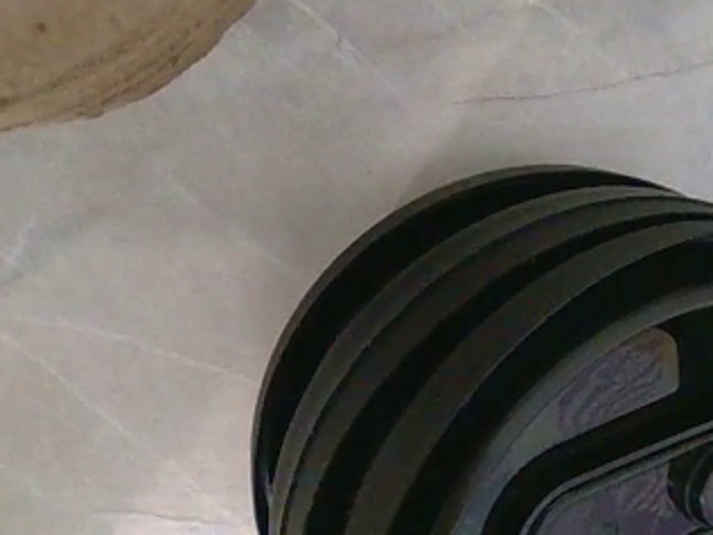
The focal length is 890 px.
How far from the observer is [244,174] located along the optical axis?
0.481 feet

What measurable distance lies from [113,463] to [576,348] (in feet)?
0.312

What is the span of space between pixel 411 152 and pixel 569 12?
0.111 ft

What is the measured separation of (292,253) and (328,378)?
0.140 ft

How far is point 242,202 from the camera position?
0.147 m

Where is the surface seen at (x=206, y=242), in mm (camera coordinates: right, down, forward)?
(-24, -4, 148)

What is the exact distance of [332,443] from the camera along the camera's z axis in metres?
0.101

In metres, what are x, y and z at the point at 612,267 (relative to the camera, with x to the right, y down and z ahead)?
(0.027, 0.000, 0.091)

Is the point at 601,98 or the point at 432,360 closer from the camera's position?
the point at 432,360

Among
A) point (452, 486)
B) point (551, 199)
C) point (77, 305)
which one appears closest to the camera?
point (452, 486)

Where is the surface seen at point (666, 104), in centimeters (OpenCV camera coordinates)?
(5.2, -2.7, 15.1)

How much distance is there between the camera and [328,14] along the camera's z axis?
5.65 inches

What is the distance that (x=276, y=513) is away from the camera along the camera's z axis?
4.69 inches

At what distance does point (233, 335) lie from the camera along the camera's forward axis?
0.151 m

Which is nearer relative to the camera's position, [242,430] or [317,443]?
[317,443]

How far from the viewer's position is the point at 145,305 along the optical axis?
0.149 m

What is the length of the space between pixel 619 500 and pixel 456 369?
0.041 m

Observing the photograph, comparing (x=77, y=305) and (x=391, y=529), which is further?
(x=77, y=305)

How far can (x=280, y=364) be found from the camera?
132 mm

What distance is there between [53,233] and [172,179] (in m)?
0.021

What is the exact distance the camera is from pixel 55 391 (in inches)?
5.90

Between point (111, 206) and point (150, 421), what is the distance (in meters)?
0.037

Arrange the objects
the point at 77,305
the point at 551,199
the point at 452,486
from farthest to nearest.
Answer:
the point at 77,305, the point at 551,199, the point at 452,486
